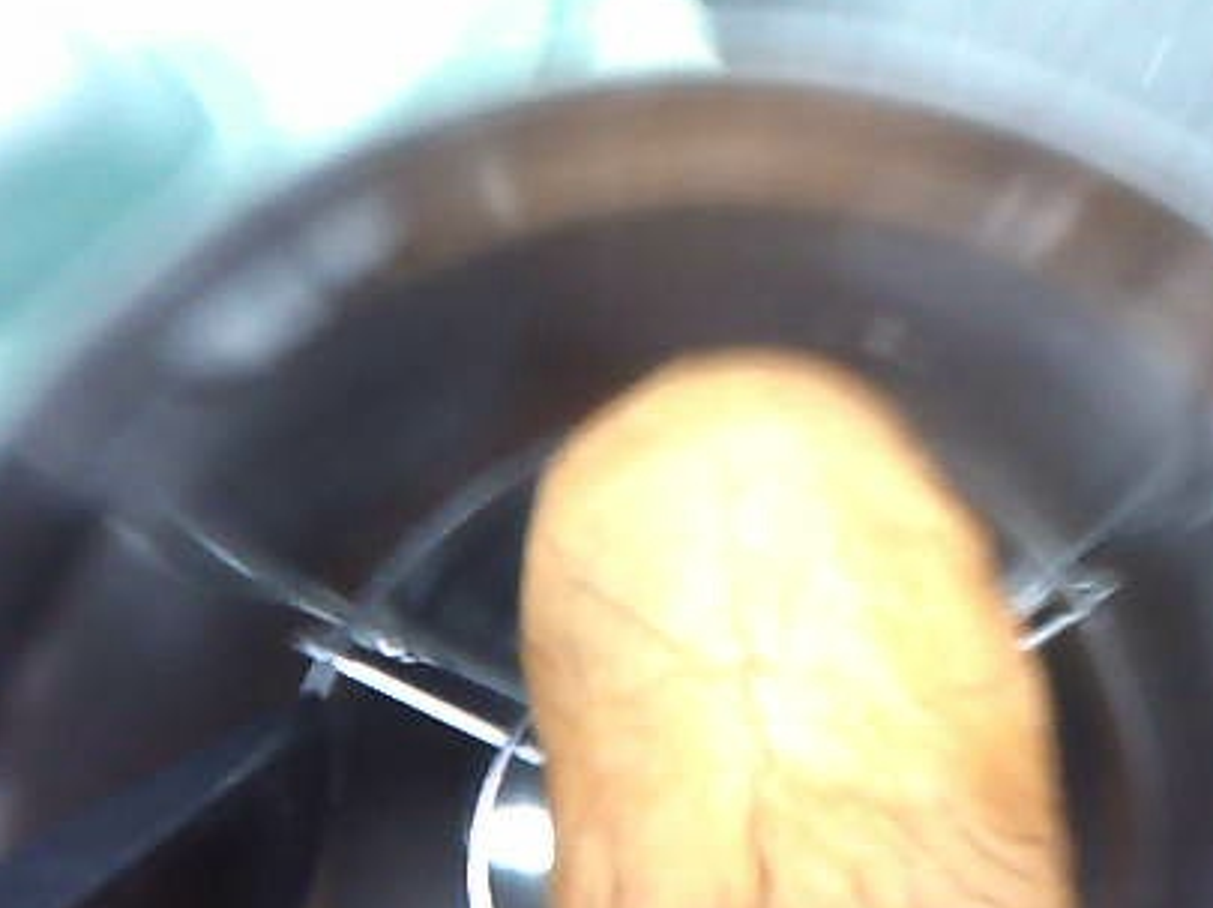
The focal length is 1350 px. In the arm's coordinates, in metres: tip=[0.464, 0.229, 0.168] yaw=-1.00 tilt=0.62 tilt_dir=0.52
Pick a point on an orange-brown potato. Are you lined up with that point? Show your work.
Orange-brown potato: pixel (798, 744)
Where the gripper would land if it went straight down: (813, 733)
Gap right in the picture ≈ -0.001 m
Gap up in the picture ≈ -0.002 m
Picture right, in the arm's axes = (cos(yaw), sin(yaw)) = (cos(-1.00), sin(-1.00)) = (0.540, -0.841)
Picture up, in the arm's axes = (-sin(yaw), cos(yaw)) = (0.841, 0.540)
Move = gap right × picture right + gap up × picture up = -0.001 × (0.540, -0.841) + (-0.002) × (0.841, 0.540) = (-0.002, 0.000) m
Target = tip + move = (0.464, 0.229) + (-0.002, 0.000) = (0.462, 0.229) m
Length of the move = √((-0.002)² + 0.000²) = 0.002 m
Lined up (within 0.02 m)? 0.002 < 0.02, so yes
